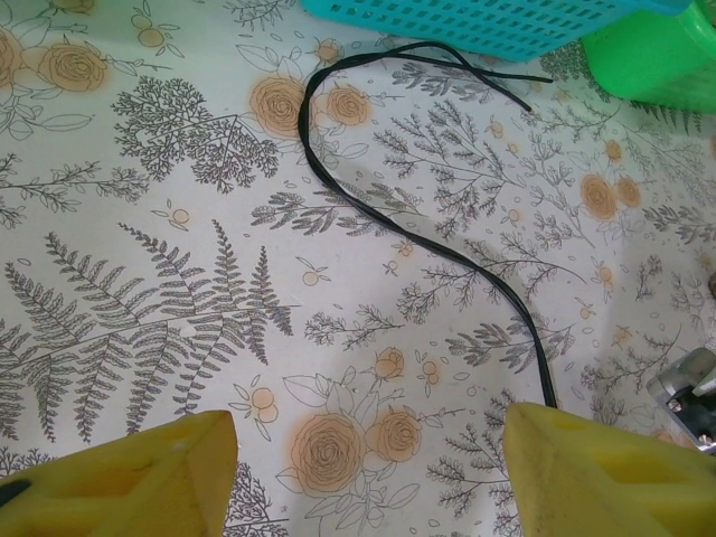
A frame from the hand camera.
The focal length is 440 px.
How far does the green basket at (655,58) sit to either side of the jaws?
218mm to the right.
gripper has to go left to reach the blue basket at (516,30)? Yes or no?
No.
How deep is the blue basket at (516,30) relative to the fingertips, in the gripper's pointing direction?
265mm.
Measured only along the gripper's pointing direction, how far away from the fingertips is the green basket at (655,58)?
293mm.
In the camera's picture, would you move the gripper up or down to point at the green basket at (655,58)?
Up.
Using the camera on my hand, how far up or down is the blue basket at (516,30) from where I point?
89mm up.
